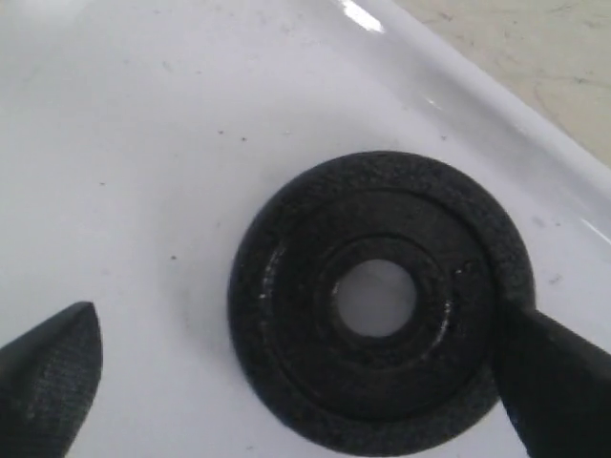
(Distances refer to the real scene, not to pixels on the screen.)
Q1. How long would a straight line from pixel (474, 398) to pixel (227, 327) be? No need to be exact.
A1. 8 cm

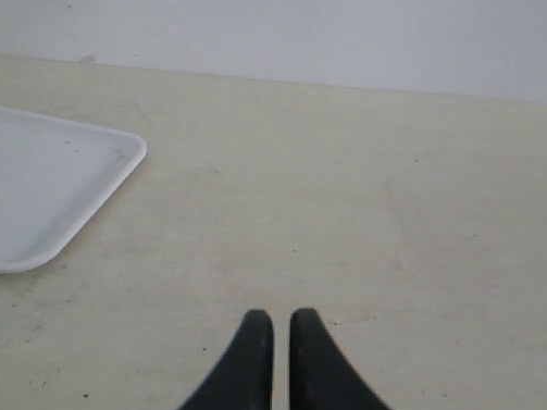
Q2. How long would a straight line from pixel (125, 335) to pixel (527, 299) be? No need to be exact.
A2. 27 cm

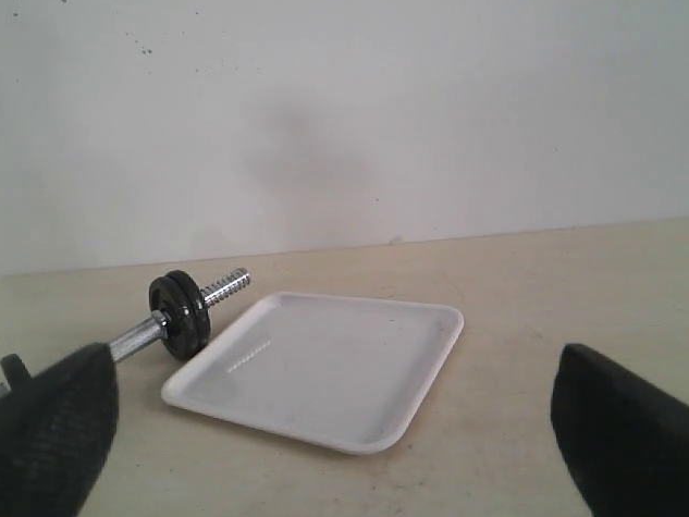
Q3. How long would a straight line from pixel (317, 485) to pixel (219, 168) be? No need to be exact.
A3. 50 cm

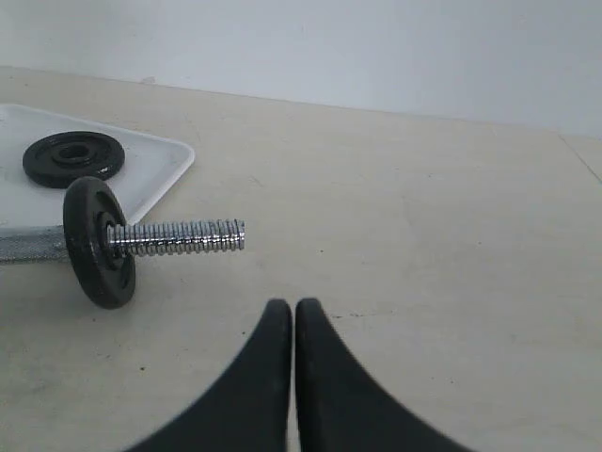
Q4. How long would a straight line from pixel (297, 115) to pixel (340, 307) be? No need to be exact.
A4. 34 cm

